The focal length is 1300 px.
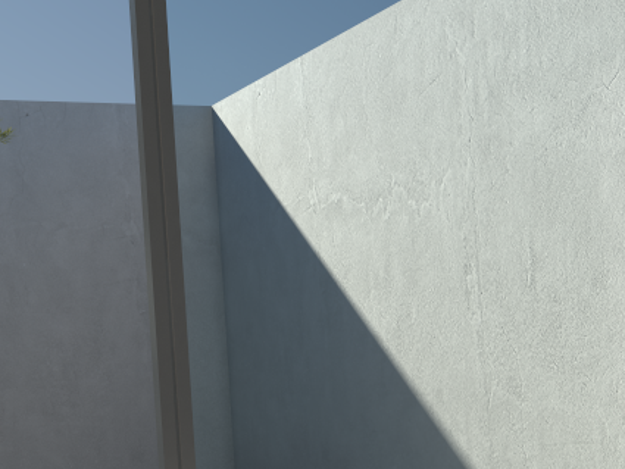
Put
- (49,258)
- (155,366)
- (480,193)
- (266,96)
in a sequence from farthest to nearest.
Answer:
(49,258) > (480,193) > (266,96) > (155,366)

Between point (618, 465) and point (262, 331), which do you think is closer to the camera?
point (262, 331)

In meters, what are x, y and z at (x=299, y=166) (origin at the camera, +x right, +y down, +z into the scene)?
(-0.02, -0.09, 1.76)

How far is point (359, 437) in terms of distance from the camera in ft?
5.74

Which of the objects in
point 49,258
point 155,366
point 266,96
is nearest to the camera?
point 155,366

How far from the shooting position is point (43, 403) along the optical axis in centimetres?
745

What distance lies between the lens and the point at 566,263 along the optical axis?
194 cm

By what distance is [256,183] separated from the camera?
1.73 meters

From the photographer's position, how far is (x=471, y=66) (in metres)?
1.90

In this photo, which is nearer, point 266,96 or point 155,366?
point 155,366

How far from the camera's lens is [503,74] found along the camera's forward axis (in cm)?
192

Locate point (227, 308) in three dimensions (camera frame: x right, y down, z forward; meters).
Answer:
(-0.11, 0.10, 1.68)

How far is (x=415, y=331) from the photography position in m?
1.81

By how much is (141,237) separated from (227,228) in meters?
6.21

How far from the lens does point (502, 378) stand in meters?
1.86

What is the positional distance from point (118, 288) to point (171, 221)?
6176 millimetres

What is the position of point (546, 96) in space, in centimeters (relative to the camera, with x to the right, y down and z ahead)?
(34, -20, 195)

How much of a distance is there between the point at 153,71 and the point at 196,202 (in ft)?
0.57

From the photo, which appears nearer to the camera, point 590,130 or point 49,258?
point 590,130

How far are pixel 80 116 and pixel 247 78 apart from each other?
20.3 ft

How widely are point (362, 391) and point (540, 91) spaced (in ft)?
1.75

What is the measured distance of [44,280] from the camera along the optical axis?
7.54 meters

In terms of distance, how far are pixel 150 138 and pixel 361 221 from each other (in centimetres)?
32
